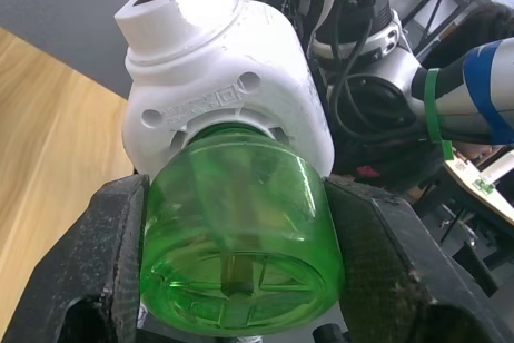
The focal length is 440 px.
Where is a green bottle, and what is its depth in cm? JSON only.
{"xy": [237, 235], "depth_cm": 8.0}
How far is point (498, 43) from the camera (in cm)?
31.1
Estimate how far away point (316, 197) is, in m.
0.091
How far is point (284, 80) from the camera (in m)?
0.105
